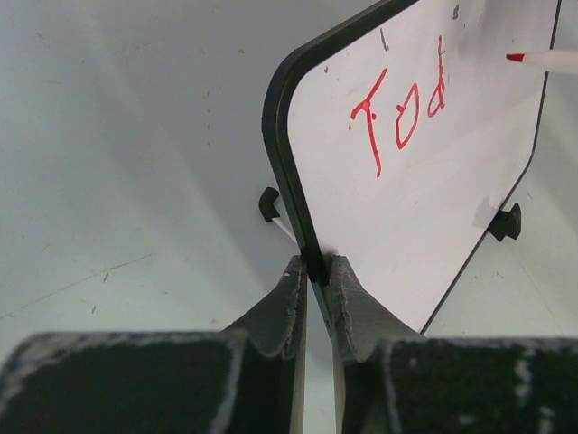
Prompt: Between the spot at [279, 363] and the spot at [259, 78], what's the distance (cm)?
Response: 32.4 centimeters.

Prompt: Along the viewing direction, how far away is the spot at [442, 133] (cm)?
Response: 19.2 centimeters.

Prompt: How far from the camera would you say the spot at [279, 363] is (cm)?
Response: 4.3 centimeters.

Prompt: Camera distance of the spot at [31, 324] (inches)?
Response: 9.0 inches.

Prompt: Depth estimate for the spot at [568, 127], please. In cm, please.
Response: 43.4 centimeters.

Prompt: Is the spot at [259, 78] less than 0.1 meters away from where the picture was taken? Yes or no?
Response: No.

